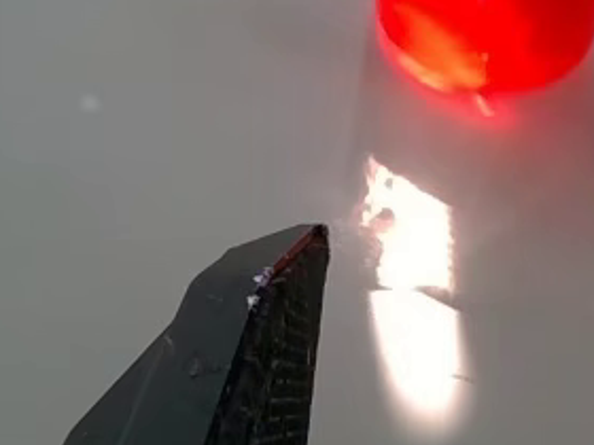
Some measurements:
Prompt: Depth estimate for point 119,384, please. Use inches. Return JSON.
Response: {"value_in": 2.8}

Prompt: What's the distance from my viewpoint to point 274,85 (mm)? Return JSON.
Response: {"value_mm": 286}

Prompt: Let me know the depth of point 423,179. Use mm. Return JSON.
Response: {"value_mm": 262}

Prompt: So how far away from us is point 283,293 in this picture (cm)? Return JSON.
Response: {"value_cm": 8.2}

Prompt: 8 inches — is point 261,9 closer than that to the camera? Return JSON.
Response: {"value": false}

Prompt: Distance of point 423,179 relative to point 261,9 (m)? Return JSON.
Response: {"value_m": 0.096}

